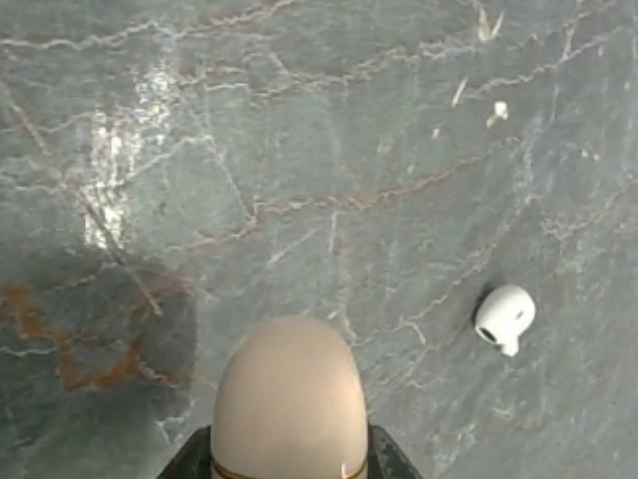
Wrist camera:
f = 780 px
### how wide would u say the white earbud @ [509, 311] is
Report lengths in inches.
0.6

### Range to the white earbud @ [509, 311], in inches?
9.1

